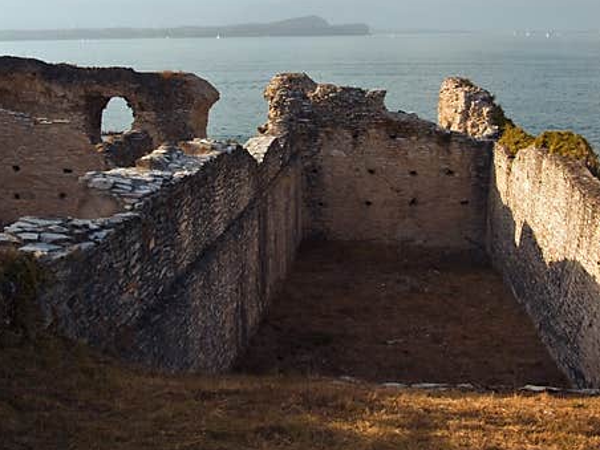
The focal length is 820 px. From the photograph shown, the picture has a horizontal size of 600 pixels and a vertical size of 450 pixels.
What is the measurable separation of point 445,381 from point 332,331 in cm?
274

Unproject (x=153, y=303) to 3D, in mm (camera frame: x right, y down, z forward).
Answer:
(-1622, 859, 9206)

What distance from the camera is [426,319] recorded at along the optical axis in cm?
1526

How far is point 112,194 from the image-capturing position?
9.33 m

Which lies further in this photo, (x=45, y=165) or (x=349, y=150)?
(x=349, y=150)

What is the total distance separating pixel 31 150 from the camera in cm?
1183

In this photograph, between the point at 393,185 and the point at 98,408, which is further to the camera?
the point at 393,185

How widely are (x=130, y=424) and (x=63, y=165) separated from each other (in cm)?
652

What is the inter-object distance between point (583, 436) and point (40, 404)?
3.94m

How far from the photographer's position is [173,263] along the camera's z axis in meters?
9.88

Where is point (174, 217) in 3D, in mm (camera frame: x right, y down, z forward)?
(-1503, -101, 9904)

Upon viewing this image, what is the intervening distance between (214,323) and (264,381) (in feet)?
12.4

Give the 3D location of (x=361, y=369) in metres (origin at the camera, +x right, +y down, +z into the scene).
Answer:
(0.94, 2.18, 12.70)

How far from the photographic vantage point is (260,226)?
14.8 meters

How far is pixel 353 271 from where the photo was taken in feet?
59.5

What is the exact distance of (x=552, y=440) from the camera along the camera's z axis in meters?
6.07

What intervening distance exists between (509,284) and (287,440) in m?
11.9

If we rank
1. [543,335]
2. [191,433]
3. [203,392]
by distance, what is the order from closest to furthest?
1. [191,433]
2. [203,392]
3. [543,335]

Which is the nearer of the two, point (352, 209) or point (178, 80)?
point (352, 209)

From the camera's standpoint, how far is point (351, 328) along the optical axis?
1467 centimetres

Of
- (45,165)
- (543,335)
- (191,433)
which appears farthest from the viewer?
(543,335)

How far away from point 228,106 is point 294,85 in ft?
160

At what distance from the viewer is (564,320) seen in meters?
12.9
